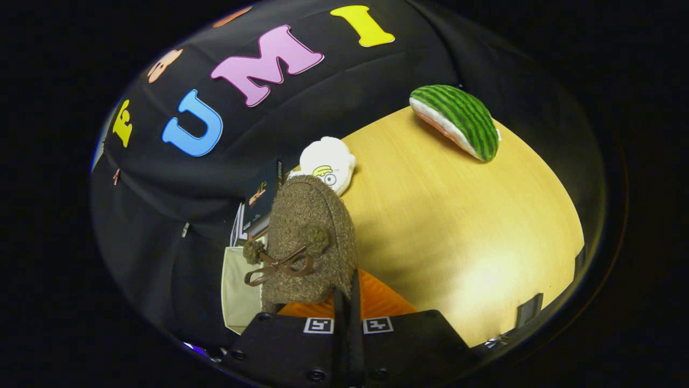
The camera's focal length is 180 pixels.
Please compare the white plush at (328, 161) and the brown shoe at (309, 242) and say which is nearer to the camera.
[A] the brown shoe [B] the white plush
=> [A] the brown shoe
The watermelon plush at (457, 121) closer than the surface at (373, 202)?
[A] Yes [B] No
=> [A] Yes
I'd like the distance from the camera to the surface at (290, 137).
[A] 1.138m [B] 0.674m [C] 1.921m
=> [B] 0.674m
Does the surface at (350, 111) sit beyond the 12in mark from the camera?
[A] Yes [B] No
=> [A] Yes
